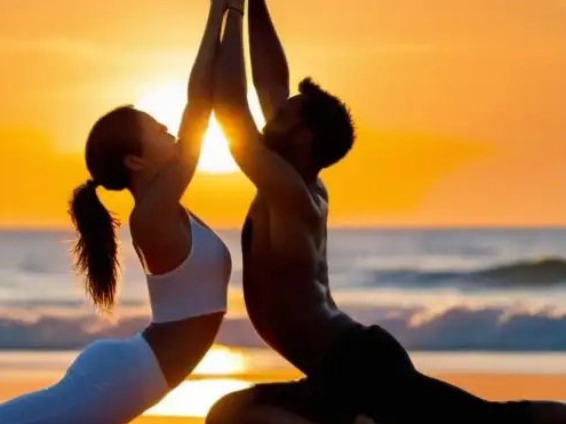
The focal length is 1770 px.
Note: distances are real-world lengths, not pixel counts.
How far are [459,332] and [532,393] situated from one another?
1003cm

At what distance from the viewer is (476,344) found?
20.3 meters

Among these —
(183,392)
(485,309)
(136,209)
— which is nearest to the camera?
(136,209)

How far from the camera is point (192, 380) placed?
1220 centimetres

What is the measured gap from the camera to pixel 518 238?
47202 mm

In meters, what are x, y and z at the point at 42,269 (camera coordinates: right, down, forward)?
(-4.81, 1.14, 35.47)

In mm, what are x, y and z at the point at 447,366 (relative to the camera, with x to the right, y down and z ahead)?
(1369, 1283, 14825)

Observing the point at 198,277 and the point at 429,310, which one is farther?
the point at 429,310

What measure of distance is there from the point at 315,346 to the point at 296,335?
0.29 ft

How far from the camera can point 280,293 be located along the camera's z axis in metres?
7.12

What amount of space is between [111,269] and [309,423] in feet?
3.37

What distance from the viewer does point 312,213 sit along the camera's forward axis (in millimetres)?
7093

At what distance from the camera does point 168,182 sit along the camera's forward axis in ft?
22.7

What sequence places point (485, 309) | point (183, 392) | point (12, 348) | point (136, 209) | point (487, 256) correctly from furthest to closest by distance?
point (487, 256)
point (485, 309)
point (12, 348)
point (183, 392)
point (136, 209)

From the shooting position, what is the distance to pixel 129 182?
7.10 metres

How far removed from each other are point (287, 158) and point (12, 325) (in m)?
16.0

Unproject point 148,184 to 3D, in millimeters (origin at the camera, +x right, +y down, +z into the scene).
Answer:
(-536, -109, 7034)

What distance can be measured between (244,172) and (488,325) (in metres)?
15.6

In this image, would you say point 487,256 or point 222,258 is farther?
point 487,256

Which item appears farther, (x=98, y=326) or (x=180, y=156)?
(x=98, y=326)

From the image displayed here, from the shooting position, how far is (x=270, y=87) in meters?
7.60

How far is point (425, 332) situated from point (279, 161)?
50.2ft

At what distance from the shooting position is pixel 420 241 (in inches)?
1759
